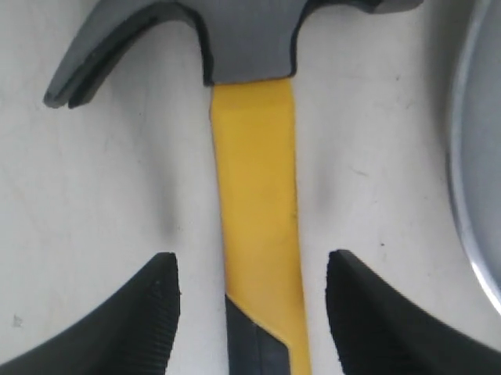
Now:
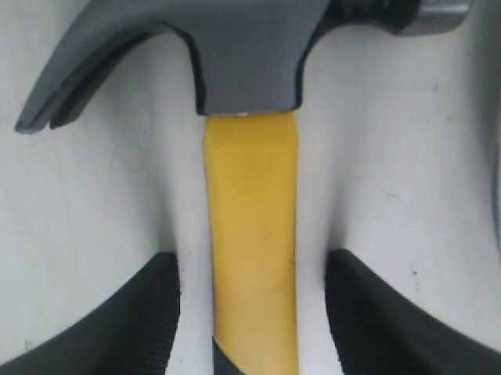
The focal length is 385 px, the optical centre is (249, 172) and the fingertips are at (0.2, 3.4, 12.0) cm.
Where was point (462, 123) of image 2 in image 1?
[418, 108]
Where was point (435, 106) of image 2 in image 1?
[396, 95]
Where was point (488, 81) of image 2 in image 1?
[439, 73]
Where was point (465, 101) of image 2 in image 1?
[421, 90]
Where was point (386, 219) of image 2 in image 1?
[357, 195]
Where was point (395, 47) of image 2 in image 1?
[363, 40]
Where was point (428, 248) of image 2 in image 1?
[393, 221]
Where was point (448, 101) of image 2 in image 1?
[407, 90]
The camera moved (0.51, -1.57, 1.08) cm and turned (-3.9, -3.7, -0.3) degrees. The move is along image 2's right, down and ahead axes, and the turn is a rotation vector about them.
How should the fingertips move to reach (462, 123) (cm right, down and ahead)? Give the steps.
In image 1: (418, 108)
Lens distortion: small
Corrected for the turn = (418, 108) rotated by (3.9, 3.7, 0.3) degrees = (452, 79)
Shift in y = 79 - 123 = -44 px
Pixels from centre = 79 - 172 = -93 px
Depth = (focal length × move down - pixels from centre × move ahead) / shift = (385 × (-1.57) - (-93) × 1.08) / (-44) = (-604.45 - (-100.44)) / (-44) = -504.01 / (-44) = 11.5 cm
Right of the camera = (x - centre x) × depth / focal length = (462 - 249) × 11.5 / 385 = 6.4 cm
Down from the camera = (y - centre y) × depth / focal length = (123 - 172) × 11.5 / 385 = -1.5 cm
From the fingertips = (right, down, depth) - fingertips = (6.4, -1.5, 11.5) - (0.2, 3.4, 12.0) = (6.2, -4.9, -0.5) cm
Between the fingers? no
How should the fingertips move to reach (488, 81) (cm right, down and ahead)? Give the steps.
In image 1: (439, 73)
Lens distortion: small
Corrected for the turn = (439, 73) rotated by (3.9, 3.7, 0.3) degrees = (476, 42)
Shift in y = 42 - 81 = -39 px
Pixels from centre = 42 - 172 = -130 px
Depth = (focal length × move down - pixels from centre × move ahead) / shift = (385 × (-1.57) - (-130) × 1.08) / (-39) = (-604.45 - (-140.4)) / (-39) = -464.05 / (-39) = 11.9 cm
Right of the camera = (x - centre x) × depth / focal length = (488 - 249) × 11.9 / 385 = 7.4 cm
Down from the camera = (y - centre y) × depth / focal length = (81 - 172) × 11.9 / 385 = -2.8 cm
From the fingertips = (right, down, depth) - fingertips = (7.4, -2.8, 11.9) - (0.2, 3.4, 12.0) = (7.2, -6.2, -0.1) cm
Between the fingers? no
